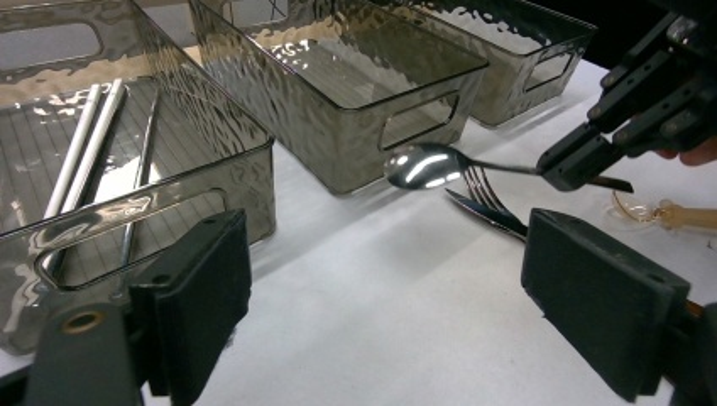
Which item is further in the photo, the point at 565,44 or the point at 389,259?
the point at 565,44

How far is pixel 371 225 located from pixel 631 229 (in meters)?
0.21

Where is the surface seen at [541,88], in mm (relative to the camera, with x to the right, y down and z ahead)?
(194, -122, 386)

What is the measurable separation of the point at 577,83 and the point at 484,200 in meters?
0.29

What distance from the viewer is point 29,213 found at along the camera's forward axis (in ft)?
0.78

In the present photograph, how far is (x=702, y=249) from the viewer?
10.88 inches

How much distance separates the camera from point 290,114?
28.4cm

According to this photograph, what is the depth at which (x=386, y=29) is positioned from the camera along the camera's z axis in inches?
14.69

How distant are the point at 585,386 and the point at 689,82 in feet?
0.55

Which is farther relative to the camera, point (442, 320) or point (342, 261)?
point (342, 261)

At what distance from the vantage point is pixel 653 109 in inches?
7.75

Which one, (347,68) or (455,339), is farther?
(347,68)

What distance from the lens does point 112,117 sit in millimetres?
314

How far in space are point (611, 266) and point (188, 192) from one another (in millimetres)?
173

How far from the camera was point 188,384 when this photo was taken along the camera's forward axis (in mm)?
68

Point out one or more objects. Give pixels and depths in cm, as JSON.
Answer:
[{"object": "spoon", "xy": [423, 166], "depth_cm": 22.3}]

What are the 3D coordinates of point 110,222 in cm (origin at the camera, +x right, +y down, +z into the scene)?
(-11.0, 0.8, 16.2)

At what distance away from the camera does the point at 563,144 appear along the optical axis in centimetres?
23.3
